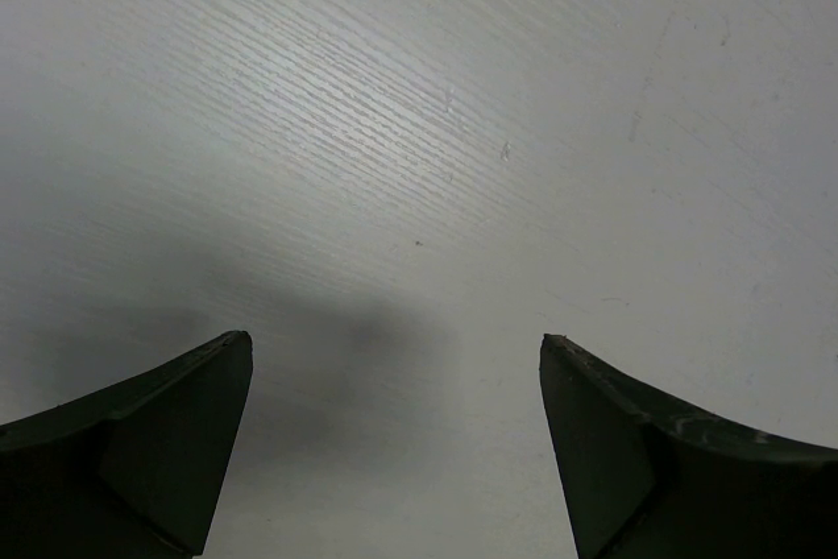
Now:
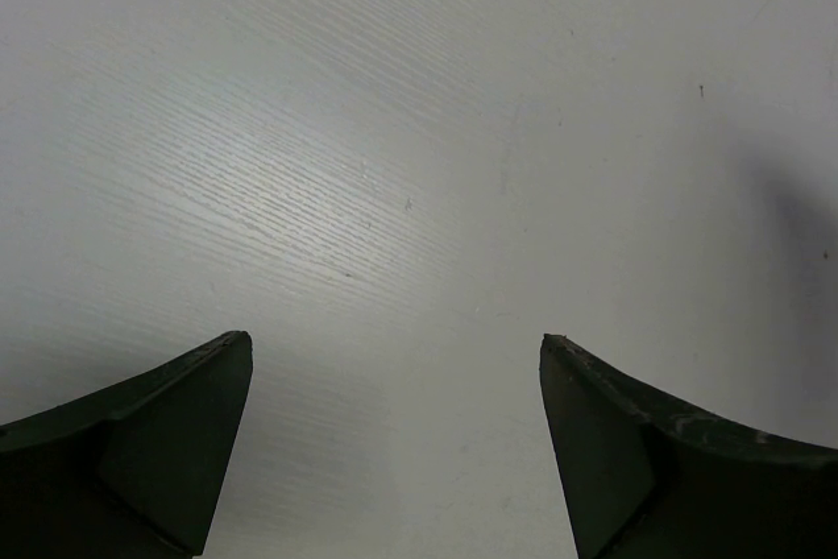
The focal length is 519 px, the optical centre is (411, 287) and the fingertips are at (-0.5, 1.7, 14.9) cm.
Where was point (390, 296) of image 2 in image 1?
[469, 271]
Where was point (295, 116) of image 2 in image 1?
[361, 19]
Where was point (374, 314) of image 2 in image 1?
[448, 294]
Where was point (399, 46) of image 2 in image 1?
out of view
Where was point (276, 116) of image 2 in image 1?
[333, 18]
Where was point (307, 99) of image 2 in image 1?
out of view
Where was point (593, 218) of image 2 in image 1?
[745, 179]
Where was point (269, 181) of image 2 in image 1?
[321, 112]
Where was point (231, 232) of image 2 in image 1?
[268, 181]
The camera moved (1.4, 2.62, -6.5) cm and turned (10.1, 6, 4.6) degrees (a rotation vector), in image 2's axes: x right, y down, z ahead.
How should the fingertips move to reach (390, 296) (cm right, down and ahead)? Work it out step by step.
In image 1: (469, 271)
Lens distortion: small
With the camera's turn undone = (469, 271) rotated by (-10.1, -6, -4.6) degrees = (417, 360)
Parallax in y = 360 - 296 = 64 px
Pixels from centre = 360 - 287 = 73 px
Depth = (focal length · move down - pixels from centre · move ahead) / parallax = (519 · 2.62 - 73 · (-6.5)) / 64 = (1359.78 - (-474.5)) / 64 = 1834.28 / 64 = 28.7 cm
Right of the camera = (x - centre x) · depth / focal length = (390 - 411) · 28.7 / 519 = -1.2 cm
Down from the camera = (y - centre y) · depth / focal length = (296 - 287) · 28.7 / 519 = 0.5 cm
Offset = (right, down, depth) - fingertips = (-1.2, 0.5, 28.7) - (-0.5, 1.7, 14.9) = (-0.7, -1.2, 13.8) cm
Would closing now pinch that exact spot? no
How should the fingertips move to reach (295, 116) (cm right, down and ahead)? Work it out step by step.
In image 1: (361, 19)
Lens distortion: small
With the camera's turn undone = (361, 19) rotated by (-10.1, -6, -4.6) degrees = (294, 129)
Parallax in y = 129 - 116 = 13 px
Pixels from centre = 129 - 287 = -158 px
Depth = (focal length · move down - pixels from centre · move ahead) / parallax = (519 · 2.62 - (-158) · (-6.5)) / 13 = (1359.78 - 1027) / 13 = 332.78 / 13 = 25.6 cm
Right of the camera = (x - centre x) · depth / focal length = (295 - 411) · 25.6 / 519 = -5.7 cm
Down from the camera = (y - centre y) · depth / focal length = (116 - 287) · 25.6 / 519 = -8.4 cm
Offset = (right, down, depth) - fingertips = (-5.7, -8.4, 25.6) - (-0.5, 1.7, 14.9) = (-5.2, -10.1, 10.7) cm
Would closing now pinch that exact spot? no
